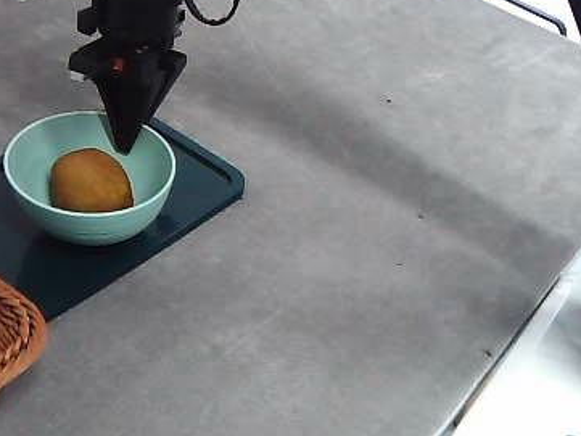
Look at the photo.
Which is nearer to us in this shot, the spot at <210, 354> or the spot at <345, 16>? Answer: The spot at <210, 354>, it seems.
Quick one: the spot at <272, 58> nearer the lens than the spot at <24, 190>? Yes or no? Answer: No
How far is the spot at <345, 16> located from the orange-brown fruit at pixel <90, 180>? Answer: Just about 52.1 centimetres.
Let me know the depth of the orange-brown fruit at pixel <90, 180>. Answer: Maybe 54.5 centimetres.
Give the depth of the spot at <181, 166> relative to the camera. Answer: Approximately 65.6 centimetres.
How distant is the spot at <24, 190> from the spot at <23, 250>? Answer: Estimated: 4.4 centimetres.
